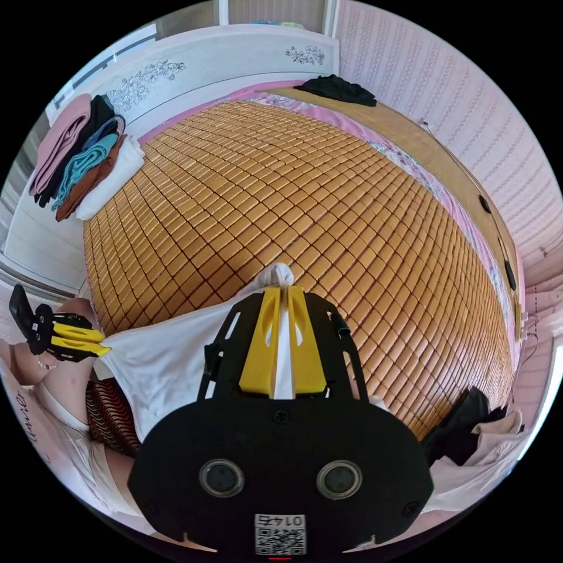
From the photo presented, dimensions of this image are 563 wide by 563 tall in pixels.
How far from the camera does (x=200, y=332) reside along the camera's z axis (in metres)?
0.188

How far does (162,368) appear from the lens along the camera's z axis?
0.174 m

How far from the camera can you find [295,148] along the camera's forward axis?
0.294 metres

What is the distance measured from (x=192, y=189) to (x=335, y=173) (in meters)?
0.285

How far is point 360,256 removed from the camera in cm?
23.7

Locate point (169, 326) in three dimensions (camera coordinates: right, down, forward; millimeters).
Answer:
(-148, 50, 182)

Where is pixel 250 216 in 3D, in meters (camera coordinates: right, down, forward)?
(-0.052, -0.113, 0.241)

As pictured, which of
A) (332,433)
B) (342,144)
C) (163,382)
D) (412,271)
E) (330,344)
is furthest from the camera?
(342,144)

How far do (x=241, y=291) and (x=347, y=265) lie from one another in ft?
0.511

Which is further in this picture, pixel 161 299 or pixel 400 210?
pixel 400 210

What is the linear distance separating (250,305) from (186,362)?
15.9 centimetres

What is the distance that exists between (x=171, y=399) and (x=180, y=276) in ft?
0.575

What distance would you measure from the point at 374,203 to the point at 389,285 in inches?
6.41

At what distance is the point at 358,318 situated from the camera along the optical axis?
214mm

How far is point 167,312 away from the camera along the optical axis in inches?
7.83

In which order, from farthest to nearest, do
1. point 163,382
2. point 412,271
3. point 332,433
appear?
1. point 412,271
2. point 163,382
3. point 332,433

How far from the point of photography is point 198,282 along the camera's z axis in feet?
0.694

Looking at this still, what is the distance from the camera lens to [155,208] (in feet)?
0.795

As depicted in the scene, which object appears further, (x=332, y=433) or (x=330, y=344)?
(x=330, y=344)

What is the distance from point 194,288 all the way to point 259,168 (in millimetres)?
255

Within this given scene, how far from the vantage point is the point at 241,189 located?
0.836ft

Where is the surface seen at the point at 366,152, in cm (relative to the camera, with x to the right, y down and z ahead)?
(22.1, -35.9, 31.4)

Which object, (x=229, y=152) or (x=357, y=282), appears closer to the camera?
(x=357, y=282)
